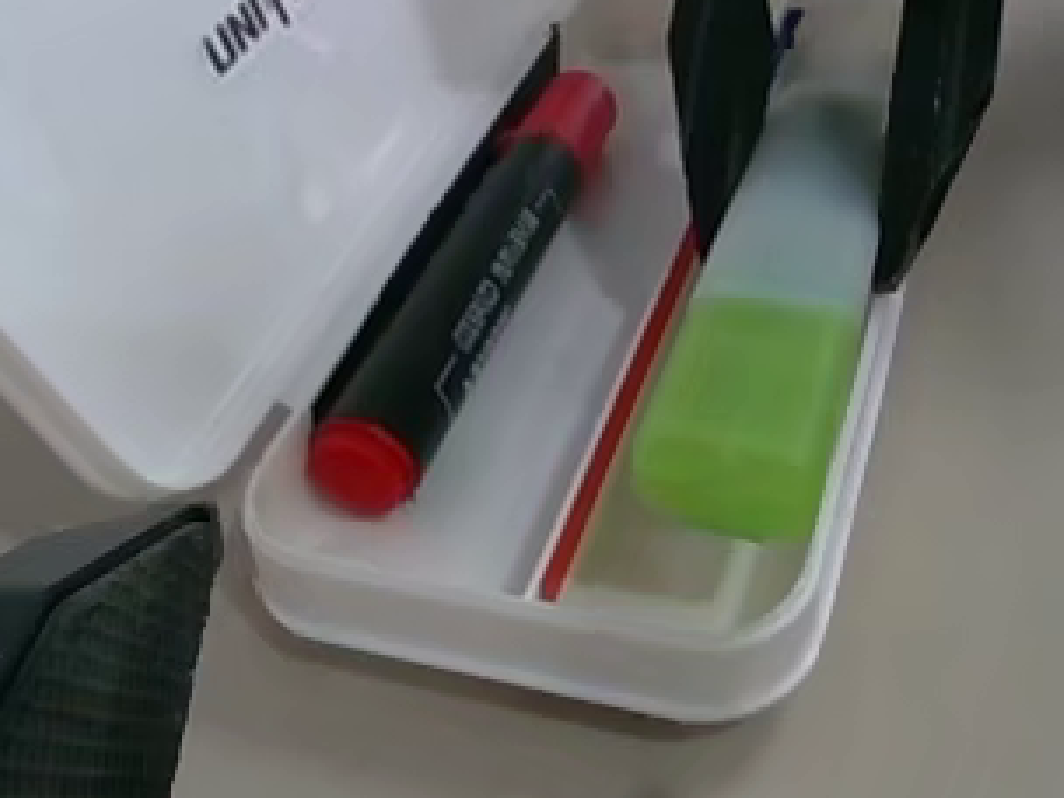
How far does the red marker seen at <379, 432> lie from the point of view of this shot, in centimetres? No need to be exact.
About 19 cm
